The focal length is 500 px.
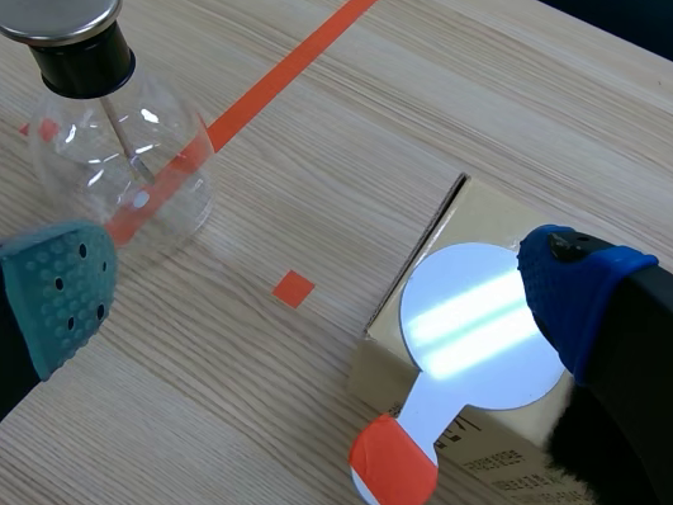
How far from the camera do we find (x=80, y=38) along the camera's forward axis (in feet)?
0.62

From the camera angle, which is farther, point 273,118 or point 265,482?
point 273,118

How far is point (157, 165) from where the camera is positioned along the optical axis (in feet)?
0.84

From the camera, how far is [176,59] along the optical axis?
0.40 metres

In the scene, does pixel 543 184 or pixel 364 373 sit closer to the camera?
pixel 364 373

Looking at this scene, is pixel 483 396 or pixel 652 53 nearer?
pixel 483 396

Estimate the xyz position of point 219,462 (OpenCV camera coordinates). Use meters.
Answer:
(-0.060, 0.107, 0.261)

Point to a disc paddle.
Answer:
[478,325]

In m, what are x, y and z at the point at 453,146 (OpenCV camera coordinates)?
(0.089, -0.081, 0.371)

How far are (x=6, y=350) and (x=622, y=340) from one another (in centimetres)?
10.4

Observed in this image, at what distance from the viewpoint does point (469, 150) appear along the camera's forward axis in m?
0.37

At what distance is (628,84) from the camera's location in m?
0.42

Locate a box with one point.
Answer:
(459, 213)

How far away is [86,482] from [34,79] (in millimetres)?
292

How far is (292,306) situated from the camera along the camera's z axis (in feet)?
1.00

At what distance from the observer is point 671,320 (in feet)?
0.23

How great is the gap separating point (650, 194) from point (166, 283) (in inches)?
13.81

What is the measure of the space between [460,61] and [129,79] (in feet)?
0.95

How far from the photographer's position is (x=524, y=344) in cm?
19.0
